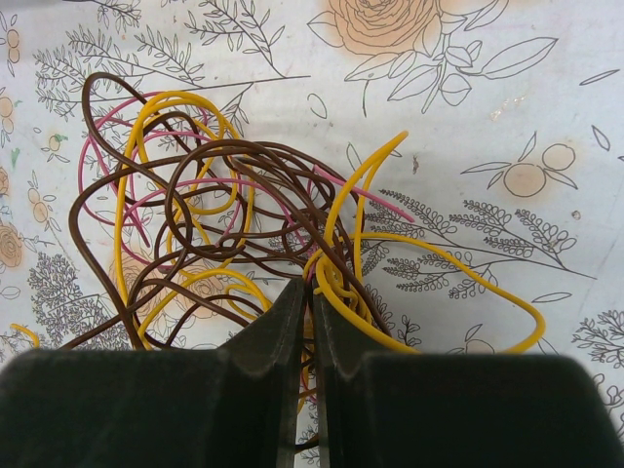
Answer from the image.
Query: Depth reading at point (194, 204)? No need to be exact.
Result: Approx. 17 centimeters
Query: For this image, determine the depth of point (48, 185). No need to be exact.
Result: Approx. 21 centimeters
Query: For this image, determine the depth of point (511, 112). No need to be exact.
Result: Approx. 12 centimeters
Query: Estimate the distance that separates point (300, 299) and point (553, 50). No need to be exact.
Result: Approx. 10 centimeters
